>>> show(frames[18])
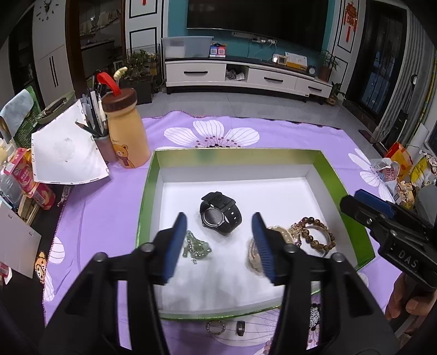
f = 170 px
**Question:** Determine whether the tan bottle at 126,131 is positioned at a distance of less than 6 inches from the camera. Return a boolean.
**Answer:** false

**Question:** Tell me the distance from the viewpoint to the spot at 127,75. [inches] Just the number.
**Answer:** 54

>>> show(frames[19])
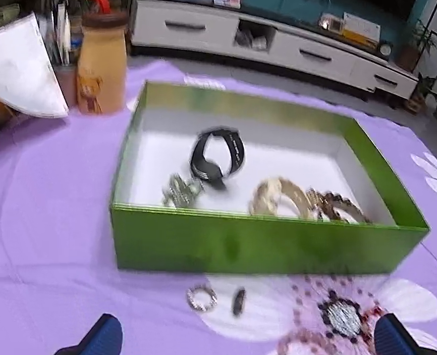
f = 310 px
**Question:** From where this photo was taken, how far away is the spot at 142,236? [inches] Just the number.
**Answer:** 8

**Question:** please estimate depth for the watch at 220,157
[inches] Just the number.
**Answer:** 15

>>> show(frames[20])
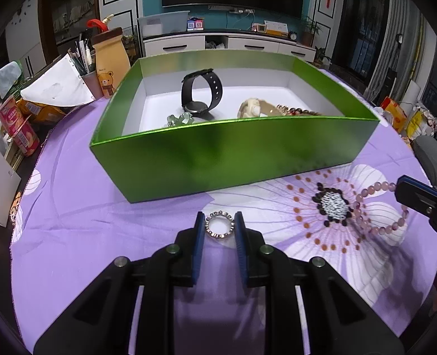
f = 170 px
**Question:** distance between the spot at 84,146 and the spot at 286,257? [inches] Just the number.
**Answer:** 10

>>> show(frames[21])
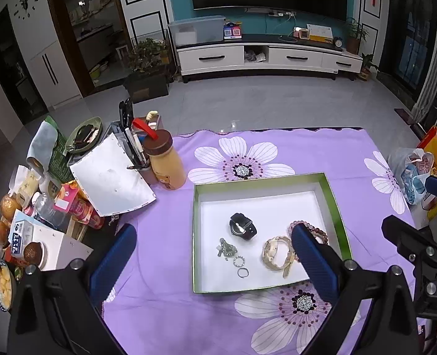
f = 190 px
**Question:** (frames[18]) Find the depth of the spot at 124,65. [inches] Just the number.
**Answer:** 50

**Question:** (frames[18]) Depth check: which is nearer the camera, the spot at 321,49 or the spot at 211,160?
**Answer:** spot at 211,160

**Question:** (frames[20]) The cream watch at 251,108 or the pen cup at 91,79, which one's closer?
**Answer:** cream watch

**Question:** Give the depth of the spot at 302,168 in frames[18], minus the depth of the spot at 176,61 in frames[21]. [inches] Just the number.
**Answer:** -52

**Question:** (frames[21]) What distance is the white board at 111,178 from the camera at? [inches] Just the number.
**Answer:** 16

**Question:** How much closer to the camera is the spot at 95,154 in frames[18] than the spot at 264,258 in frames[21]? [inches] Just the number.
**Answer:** 3

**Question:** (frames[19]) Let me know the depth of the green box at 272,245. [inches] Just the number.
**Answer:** 9

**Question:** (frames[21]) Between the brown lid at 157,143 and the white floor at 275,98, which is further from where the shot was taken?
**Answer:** white floor

